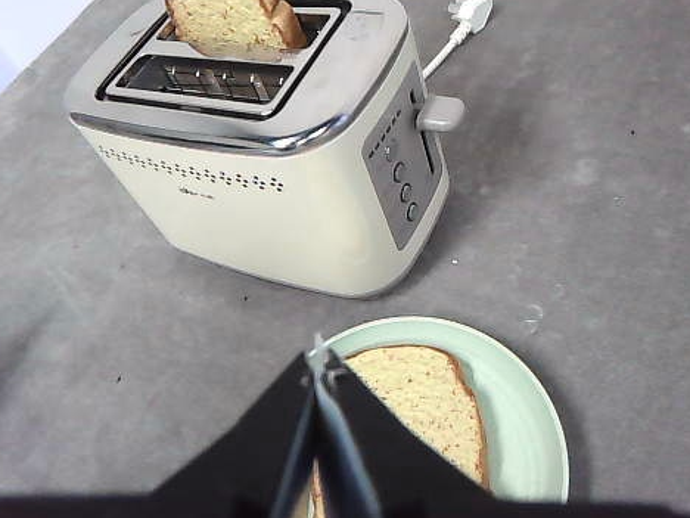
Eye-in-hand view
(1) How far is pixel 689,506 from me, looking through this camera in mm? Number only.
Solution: 378
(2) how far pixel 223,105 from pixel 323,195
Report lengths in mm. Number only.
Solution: 86
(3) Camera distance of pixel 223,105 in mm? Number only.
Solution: 416
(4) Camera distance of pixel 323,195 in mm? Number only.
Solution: 413
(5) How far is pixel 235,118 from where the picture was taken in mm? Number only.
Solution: 405
